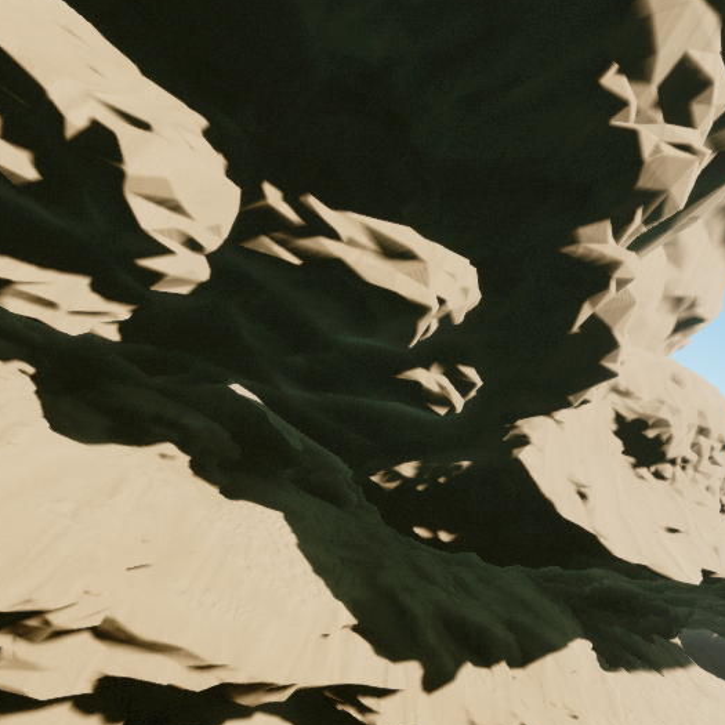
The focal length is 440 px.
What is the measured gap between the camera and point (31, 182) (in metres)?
9.34

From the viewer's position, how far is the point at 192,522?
12771 mm

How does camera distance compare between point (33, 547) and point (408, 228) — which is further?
point (408, 228)

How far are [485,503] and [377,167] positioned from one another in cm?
1154

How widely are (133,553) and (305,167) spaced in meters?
11.3

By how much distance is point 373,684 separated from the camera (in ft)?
40.9

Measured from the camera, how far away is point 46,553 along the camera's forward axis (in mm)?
9415

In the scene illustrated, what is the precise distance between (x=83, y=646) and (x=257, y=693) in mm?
3974

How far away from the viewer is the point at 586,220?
1411 cm

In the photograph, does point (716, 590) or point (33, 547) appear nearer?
point (33, 547)

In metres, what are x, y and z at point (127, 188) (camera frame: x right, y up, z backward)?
(-5.00, 3.76, -9.56)

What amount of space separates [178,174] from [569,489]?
48.4 ft

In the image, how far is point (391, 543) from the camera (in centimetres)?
2008

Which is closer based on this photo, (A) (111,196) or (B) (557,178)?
(A) (111,196)

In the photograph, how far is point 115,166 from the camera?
9299 mm

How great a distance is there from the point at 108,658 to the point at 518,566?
1979 cm

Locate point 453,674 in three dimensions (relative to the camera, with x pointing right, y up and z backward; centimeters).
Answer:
(282, -943, -1395)

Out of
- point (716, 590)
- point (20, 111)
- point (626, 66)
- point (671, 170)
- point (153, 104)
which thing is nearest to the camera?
point (20, 111)

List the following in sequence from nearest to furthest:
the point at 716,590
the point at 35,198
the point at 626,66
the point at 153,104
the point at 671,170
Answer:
the point at 35,198, the point at 153,104, the point at 626,66, the point at 671,170, the point at 716,590

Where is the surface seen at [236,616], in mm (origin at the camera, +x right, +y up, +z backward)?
(-3076, -6270, -11654)

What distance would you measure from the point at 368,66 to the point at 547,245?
8.35 meters

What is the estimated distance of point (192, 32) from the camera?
12754 mm

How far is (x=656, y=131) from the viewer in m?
13.0
